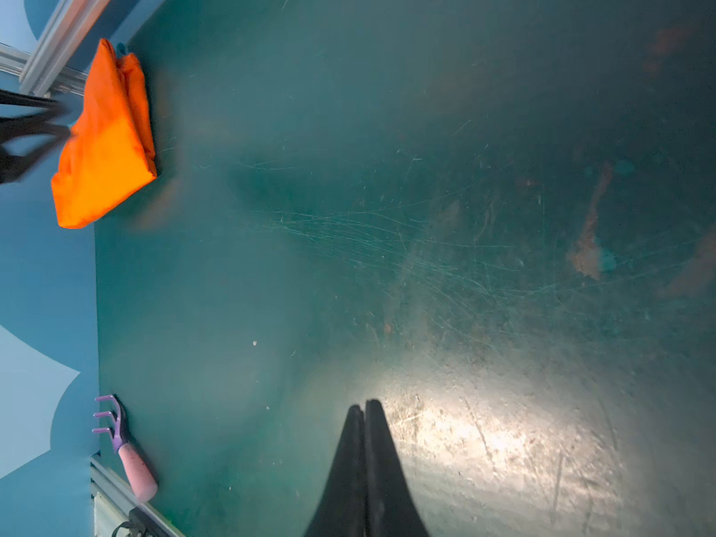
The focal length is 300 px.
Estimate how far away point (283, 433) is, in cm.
29.9
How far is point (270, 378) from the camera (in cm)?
30.9
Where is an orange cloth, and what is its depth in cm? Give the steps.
Pixel: (107, 166)
Edge pixels: (88, 223), (141, 70)
Apparent size = sqrt((141 - 88)**2 + (223 - 70)**2) = 162 px
True size ~ 25.1 cm
Distance from the camera = focal length * true size / apparent size = 300 * 25.1 / 162 = 46.5 cm
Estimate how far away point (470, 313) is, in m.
0.198
